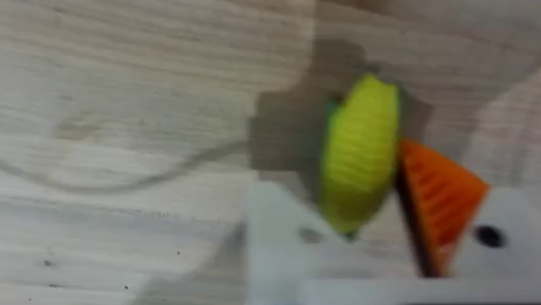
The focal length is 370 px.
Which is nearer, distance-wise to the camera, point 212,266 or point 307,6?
point 307,6

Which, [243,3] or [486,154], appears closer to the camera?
[243,3]

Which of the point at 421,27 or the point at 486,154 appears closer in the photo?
the point at 421,27

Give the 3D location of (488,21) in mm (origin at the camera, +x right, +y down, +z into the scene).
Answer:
(94, -56, 162)

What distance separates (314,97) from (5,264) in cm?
20.8

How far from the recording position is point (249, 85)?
0.172 m

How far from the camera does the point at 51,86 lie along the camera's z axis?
0.166m

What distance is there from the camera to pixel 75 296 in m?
0.245

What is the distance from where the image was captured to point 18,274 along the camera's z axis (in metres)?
0.230

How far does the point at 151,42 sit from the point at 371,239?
168 mm

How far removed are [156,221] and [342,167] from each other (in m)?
0.110

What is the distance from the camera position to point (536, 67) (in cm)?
17.4

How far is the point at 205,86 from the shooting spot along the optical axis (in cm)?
17.1

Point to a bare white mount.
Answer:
(280, 257)

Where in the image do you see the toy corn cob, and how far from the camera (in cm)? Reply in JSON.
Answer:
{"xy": [360, 154], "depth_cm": 17.5}

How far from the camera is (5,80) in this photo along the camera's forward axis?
0.163 meters

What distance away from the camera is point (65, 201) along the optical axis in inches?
7.89

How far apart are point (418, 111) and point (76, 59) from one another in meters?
0.159

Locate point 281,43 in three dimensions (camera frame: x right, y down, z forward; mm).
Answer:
(5, -47, 162)
